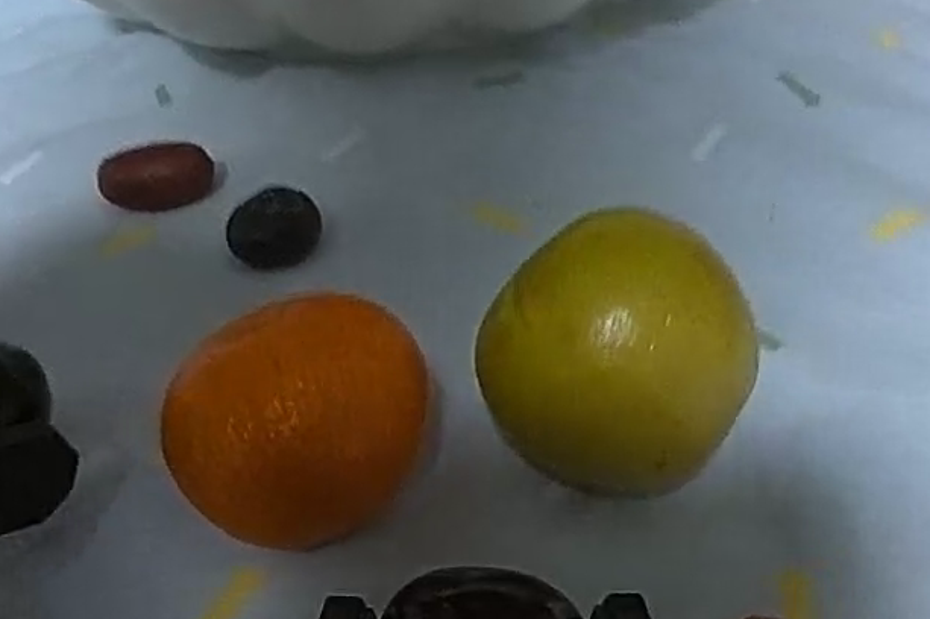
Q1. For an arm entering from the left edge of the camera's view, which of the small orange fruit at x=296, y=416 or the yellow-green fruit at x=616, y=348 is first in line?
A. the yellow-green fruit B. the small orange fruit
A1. B

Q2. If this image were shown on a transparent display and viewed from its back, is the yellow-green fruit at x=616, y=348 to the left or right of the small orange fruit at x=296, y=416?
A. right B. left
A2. B

